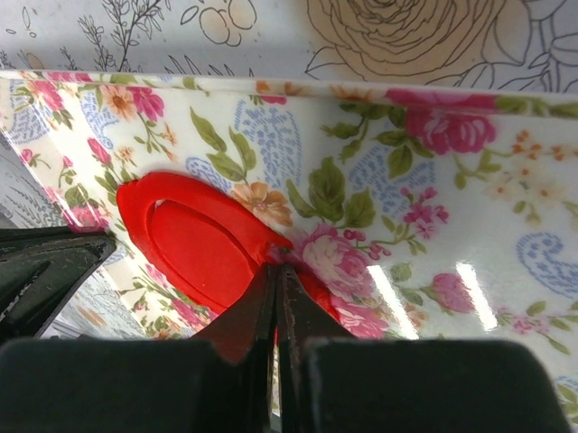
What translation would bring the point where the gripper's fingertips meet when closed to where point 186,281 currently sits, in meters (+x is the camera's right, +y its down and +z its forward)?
(-0.049, 0.014, 0.051)

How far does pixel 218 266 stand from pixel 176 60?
88 mm

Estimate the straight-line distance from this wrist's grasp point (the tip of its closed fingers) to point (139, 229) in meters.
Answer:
0.084

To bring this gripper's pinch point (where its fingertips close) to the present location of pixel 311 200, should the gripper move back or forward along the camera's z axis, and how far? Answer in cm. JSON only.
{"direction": "back", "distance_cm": 2.9}

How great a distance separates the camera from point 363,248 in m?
0.121

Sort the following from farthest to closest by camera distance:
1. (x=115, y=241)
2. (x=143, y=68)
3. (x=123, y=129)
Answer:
(x=115, y=241) → (x=123, y=129) → (x=143, y=68)

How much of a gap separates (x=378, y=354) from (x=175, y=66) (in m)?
0.112

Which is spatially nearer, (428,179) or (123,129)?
(428,179)

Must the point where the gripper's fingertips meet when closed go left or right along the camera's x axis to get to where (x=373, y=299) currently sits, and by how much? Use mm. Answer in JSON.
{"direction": "right", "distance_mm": 33}

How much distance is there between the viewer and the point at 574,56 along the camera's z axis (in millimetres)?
68

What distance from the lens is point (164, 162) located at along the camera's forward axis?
5.92 inches

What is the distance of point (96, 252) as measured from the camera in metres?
0.227

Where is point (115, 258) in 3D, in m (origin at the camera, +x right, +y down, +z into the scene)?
(-0.109, 0.026, 0.242)

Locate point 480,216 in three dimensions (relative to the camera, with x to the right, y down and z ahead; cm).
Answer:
(4.5, 0.0, 9.3)

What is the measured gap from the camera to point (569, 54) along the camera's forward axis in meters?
0.068

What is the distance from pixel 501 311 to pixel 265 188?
7.8 centimetres

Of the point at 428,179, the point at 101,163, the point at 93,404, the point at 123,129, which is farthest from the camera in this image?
the point at 101,163

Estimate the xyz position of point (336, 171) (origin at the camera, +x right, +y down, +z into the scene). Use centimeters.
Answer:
(1.3, -1.2, 10.8)

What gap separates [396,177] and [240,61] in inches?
2.02

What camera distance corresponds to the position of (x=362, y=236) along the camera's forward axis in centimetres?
11.8

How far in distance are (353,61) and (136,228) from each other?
146 millimetres

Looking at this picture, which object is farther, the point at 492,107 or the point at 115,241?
the point at 115,241

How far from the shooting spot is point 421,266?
11.3cm

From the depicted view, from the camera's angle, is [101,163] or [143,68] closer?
[143,68]

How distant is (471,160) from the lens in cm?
8.6

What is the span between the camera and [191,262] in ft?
0.601

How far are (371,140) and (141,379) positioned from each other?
0.079m
